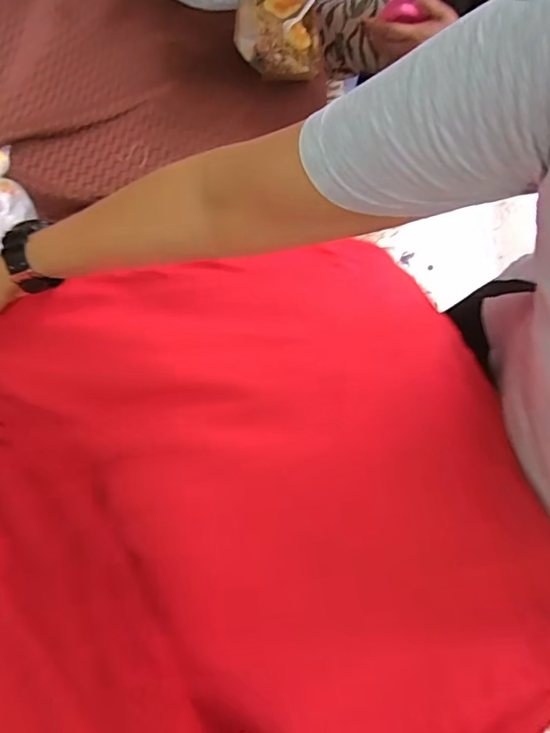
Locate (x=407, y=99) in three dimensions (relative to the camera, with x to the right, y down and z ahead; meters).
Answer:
(0.063, -0.132, 0.240)

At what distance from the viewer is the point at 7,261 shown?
1.441 ft

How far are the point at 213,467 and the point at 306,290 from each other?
0.587ft

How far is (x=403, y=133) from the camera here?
246mm

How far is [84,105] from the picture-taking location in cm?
75.1

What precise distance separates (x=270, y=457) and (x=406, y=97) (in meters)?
0.315

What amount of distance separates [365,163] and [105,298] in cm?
33.0

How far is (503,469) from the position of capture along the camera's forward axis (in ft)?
1.821

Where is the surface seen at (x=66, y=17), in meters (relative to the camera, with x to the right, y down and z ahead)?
(-0.364, -0.612, 0.756)

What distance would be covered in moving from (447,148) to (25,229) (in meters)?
0.370

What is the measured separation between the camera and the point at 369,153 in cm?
26.2

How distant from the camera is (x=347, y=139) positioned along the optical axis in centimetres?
26.9

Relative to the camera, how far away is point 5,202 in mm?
686

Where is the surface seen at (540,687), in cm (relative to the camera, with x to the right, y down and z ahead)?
(18.8, 22.1, 48.9)

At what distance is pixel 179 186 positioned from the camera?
369 millimetres

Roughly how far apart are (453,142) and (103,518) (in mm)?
388

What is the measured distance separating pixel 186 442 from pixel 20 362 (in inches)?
7.06

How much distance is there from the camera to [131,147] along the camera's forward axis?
0.775 meters
